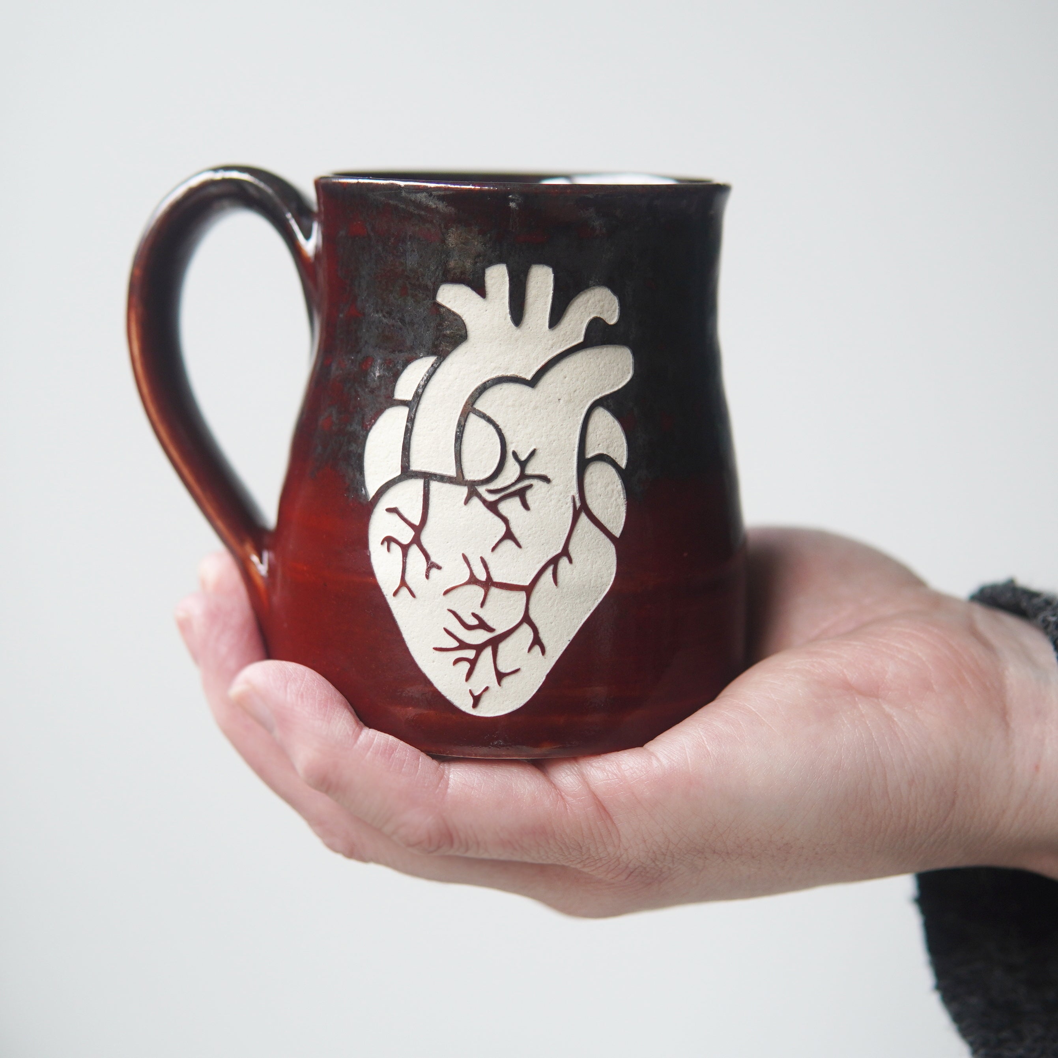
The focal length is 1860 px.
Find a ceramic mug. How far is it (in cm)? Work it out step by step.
Position in the image: (484, 450)
Endpoints: (323, 179), (653, 733)
Size in the image = √((653 - 323)² + (733 - 179)²) = 645 px
Real size ≈ 12.2 cm
Depth = focal length × real size / size in the image = 1860 × 12.2 / 645 = 35.2 cm
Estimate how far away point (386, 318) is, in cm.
35.5
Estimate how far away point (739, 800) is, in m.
0.36
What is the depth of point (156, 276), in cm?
38.9
